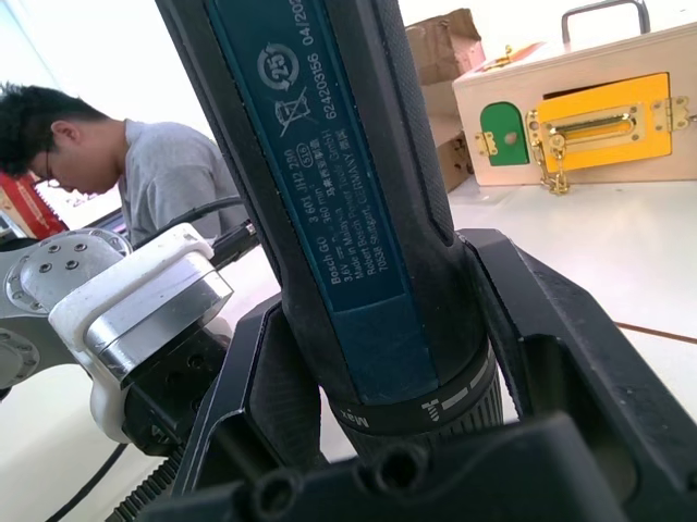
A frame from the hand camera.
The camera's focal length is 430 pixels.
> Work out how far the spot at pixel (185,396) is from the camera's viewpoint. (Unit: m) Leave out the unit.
0.154
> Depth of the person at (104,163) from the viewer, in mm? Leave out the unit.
874
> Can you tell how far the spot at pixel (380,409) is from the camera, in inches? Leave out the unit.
3.0
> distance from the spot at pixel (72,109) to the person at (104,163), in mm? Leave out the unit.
125
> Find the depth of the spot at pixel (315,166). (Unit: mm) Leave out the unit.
61
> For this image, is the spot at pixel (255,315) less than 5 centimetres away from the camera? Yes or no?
No
